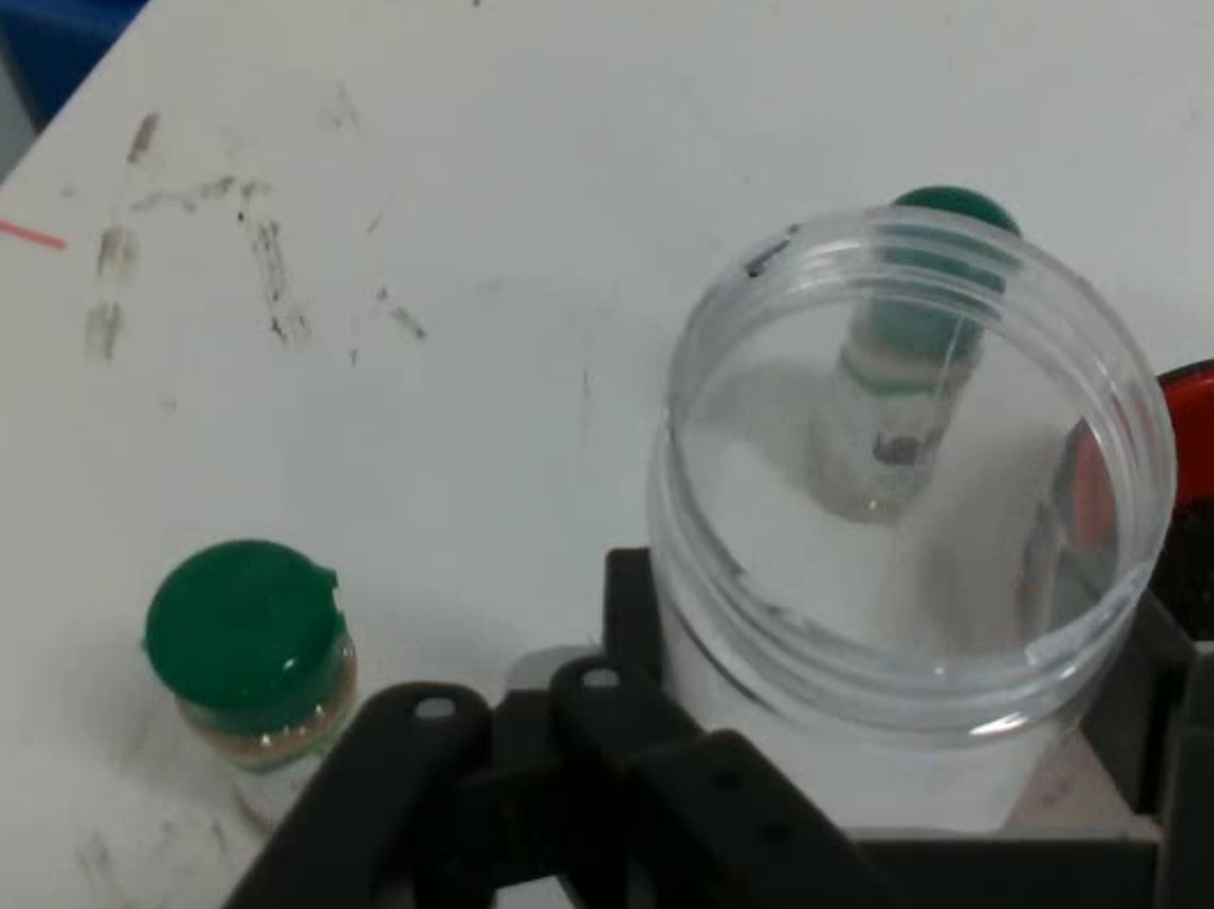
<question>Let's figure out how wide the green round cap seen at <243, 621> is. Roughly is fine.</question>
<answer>about 37 mm</answer>
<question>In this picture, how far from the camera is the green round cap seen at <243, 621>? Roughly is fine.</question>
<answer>about 275 mm</answer>
